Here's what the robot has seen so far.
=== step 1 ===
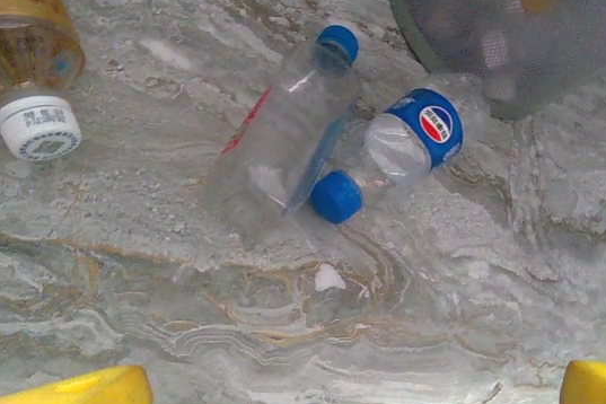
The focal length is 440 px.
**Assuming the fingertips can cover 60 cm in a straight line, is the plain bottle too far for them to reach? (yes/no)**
No

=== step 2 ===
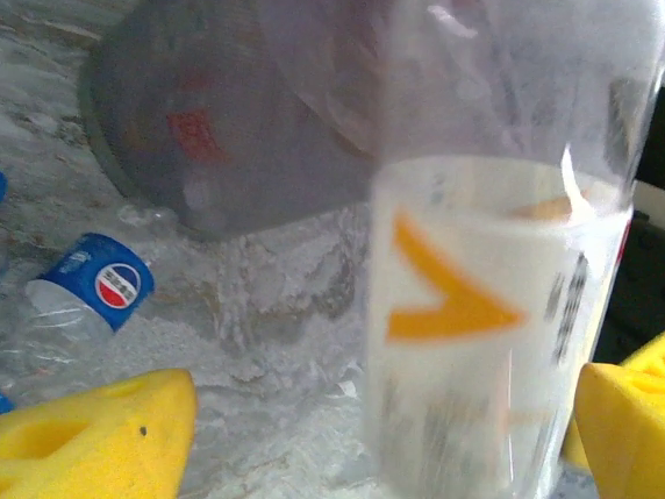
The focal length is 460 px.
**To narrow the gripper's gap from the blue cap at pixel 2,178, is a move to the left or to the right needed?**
Left

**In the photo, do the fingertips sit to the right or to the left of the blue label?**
Right

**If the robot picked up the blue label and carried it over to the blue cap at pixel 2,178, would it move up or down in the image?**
Up

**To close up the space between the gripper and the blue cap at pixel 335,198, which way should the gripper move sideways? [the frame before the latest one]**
Left

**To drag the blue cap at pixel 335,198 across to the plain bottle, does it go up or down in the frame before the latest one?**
Up

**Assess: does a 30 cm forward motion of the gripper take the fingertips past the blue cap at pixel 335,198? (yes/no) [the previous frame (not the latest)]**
Yes

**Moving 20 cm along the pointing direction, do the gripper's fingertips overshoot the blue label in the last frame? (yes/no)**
Yes

